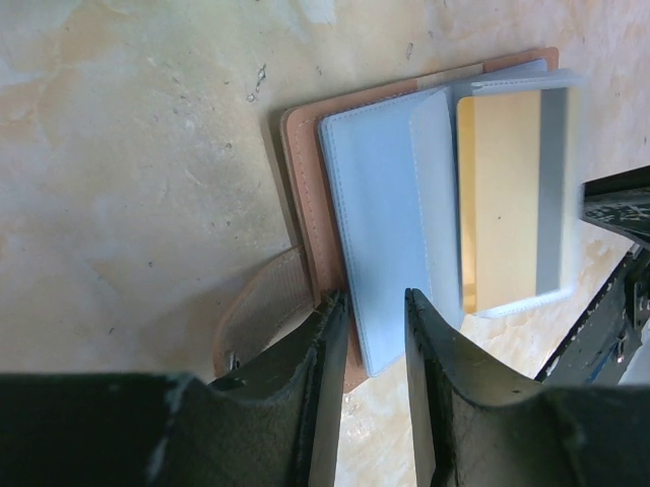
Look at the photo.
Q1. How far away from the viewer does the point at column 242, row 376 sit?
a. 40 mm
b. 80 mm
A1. b

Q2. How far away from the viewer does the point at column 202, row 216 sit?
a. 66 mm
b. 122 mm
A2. b

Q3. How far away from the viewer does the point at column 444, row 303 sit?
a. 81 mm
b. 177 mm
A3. b

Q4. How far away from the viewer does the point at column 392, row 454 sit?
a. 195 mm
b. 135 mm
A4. a

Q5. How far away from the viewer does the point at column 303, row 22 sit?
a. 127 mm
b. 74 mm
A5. a

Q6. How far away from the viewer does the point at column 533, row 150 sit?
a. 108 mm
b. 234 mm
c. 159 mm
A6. c

